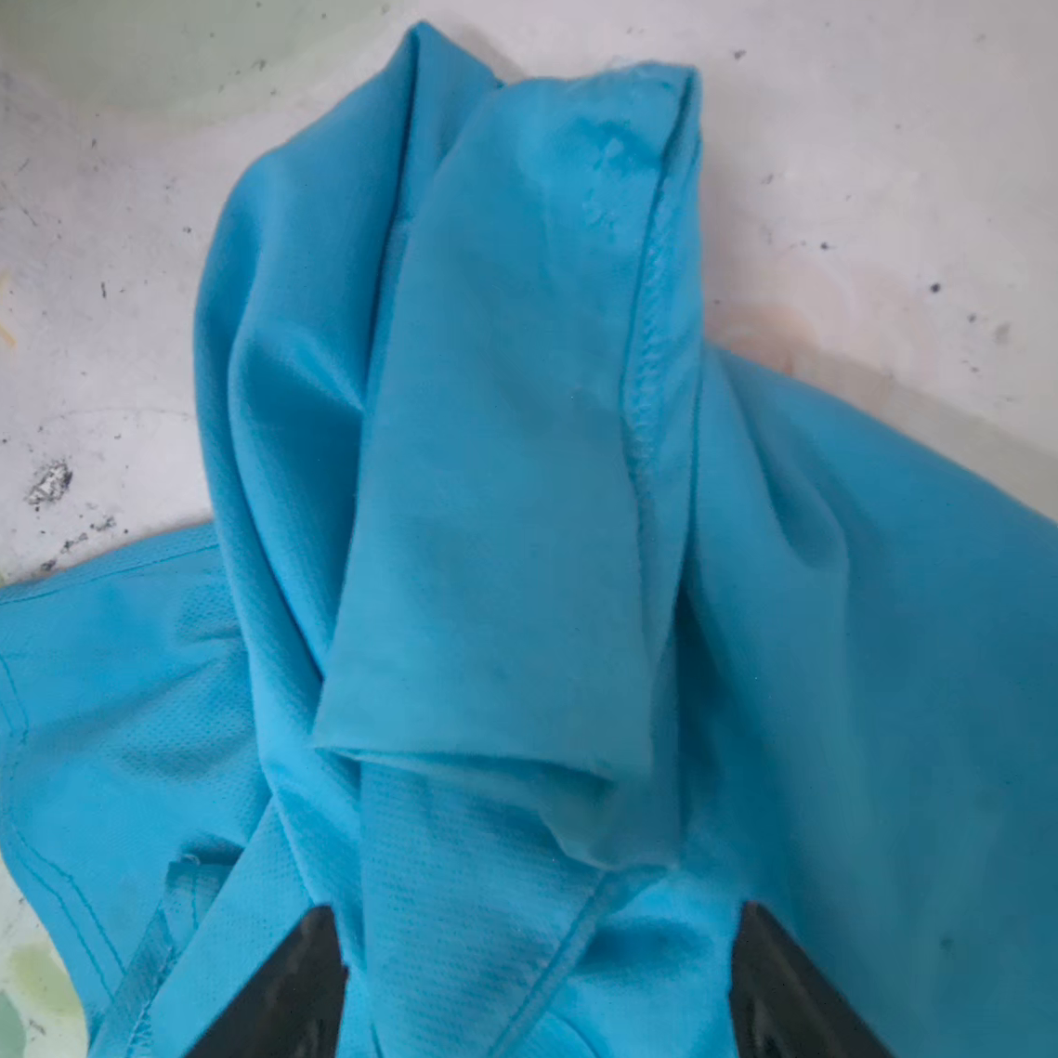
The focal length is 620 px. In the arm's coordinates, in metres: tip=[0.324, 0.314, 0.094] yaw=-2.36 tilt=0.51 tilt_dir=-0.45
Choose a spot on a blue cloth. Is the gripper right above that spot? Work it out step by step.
Blue cloth: pixel (593, 649)
Going straight down, the gripper lands at: (563, 836)
Error right in the image ≈ 0.008 m
Error up in the image ≈ 0.040 m
Image right, in the arm's axes = (cos(yaw), sin(yaw)) = (cos(-2.36), sin(-2.36)) = (-0.710, -0.704)
Image up, in the arm's axes = (-sin(yaw), cos(yaw)) = (0.704, -0.710)
Move = error right × image right + error up × image up = 0.008 × (-0.710, -0.704) + 0.040 × (0.704, -0.710) = (0.022, -0.034) m
New position = tip + move = (0.324, 0.314) + (0.022, -0.034) = (0.346, 0.280) m
Length of the move = √(0.022² + (-0.034)²) = 0.040 m
Lined up (within 0.02 m)? 0.040 ≥ 0.02, so no
